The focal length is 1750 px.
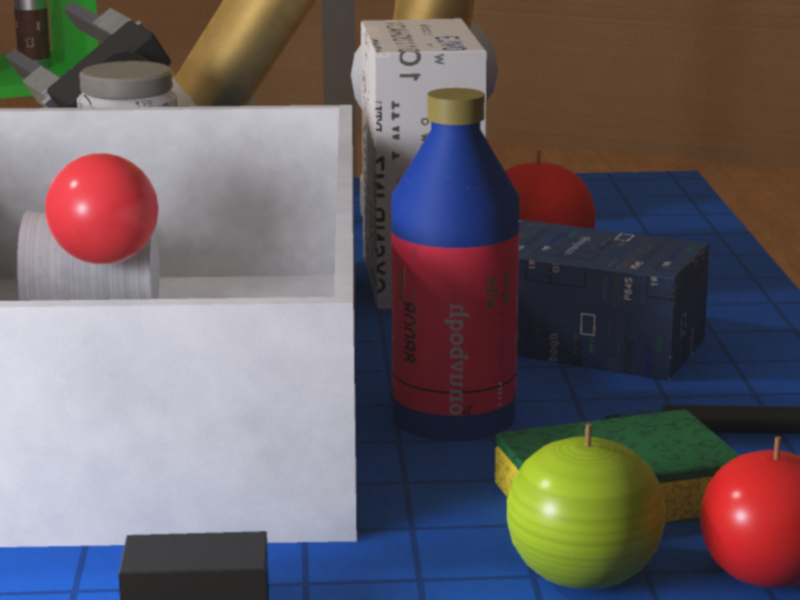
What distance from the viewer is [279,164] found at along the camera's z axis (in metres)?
1.170

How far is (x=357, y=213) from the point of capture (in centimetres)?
135.0

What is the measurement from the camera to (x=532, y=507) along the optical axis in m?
0.760

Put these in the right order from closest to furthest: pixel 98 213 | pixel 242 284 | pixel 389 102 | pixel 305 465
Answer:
pixel 305 465
pixel 98 213
pixel 389 102
pixel 242 284

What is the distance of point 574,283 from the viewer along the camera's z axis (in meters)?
1.027

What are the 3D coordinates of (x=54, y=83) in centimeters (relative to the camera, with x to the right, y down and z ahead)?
(-29.1, -18.2, 146.8)

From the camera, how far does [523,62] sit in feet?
14.276

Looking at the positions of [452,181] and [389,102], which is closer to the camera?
[452,181]

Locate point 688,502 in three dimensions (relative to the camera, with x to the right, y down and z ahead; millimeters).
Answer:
(139, 98, 843)

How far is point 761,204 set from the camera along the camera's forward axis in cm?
388.4

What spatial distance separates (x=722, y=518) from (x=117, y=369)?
0.280m

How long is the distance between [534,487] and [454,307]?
173mm

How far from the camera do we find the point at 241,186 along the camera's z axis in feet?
3.854

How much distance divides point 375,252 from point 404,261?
219mm

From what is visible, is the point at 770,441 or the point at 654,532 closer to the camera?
the point at 654,532

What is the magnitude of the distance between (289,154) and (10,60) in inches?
18.85

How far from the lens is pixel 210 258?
119.1 centimetres
